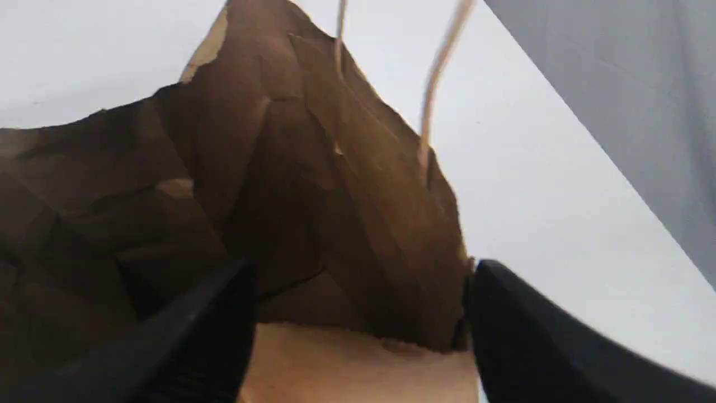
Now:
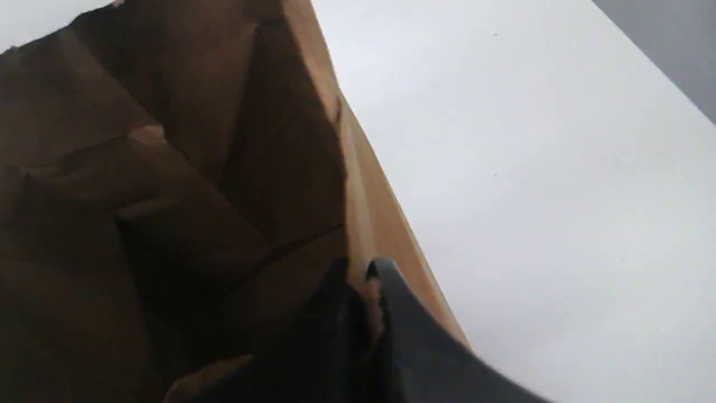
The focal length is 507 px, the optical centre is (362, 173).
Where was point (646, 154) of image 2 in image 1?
[580, 274]
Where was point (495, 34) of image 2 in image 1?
[465, 148]
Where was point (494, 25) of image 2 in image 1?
[465, 140]
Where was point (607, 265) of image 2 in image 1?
hidden
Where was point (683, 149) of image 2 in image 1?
[611, 274]
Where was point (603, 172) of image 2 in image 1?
[542, 283]
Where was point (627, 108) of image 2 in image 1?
[569, 230]
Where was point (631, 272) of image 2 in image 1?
hidden
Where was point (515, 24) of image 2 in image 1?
[482, 142]
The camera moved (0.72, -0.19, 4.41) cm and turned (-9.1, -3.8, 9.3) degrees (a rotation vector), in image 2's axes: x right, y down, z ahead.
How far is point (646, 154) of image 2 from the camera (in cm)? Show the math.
Match in image 1: (580, 274)
Lens distortion: small
Corrected for the turn = (580, 274) rotated by (9.1, 3.8, -9.3) degrees = (625, 155)
Disparity in x = 625 − 646 = -21 px
Pixels from centre = 625 − 362 = 263 px
Depth = (focal length × move right − pixels from centre × move ahead) ÷ disparity = (507 × 0.72 − 263 × 4.41) ÷ (-21) = (365.04 − 1159.83) ÷ (-21) = -794.79 ÷ (-21) = 37.8 cm
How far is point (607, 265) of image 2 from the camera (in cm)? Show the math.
Match in image 1: hidden, so can't triangulate
Depth by eye ≈ 34.2 cm
